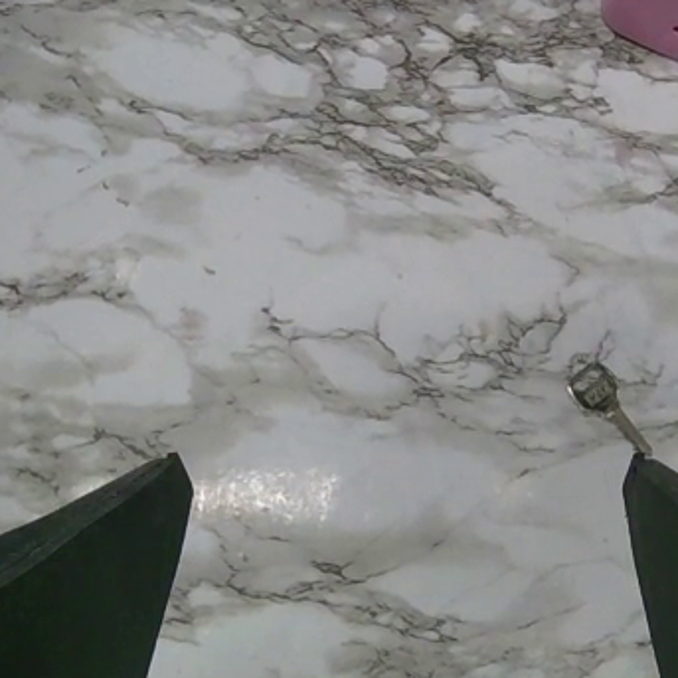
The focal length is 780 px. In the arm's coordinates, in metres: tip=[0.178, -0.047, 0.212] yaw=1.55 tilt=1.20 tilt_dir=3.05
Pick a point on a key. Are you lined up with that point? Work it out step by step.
Key: pixel (593, 388)
Going straight down, the gripper lands at: (348, 570)
Error right in the image ≈ 0.118 m
Error up in the image ≈ 0.089 m
Image right, in the arm's axes = (cos(yaw), sin(yaw)) = (cos(1.55), sin(1.55)) = (0.021, 1.000)
Image up, in the arm's axes = (-sin(yaw), cos(yaw)) = (-1.000, 0.021)
Move = error right * image right + error up * image up = 0.118 * (0.021, 1.000) + 0.089 * (-1.000, 0.021) = (-0.087, 0.120) m
Goal = tip + move = (0.178, -0.047) + (-0.087, 0.120) = (0.091, 0.073) m
Length of the move = sqrt((-0.087)^2 + 0.120^2) = 0.148 m
Lined up (within 0.02 m)? 0.148 >= 0.02, so no
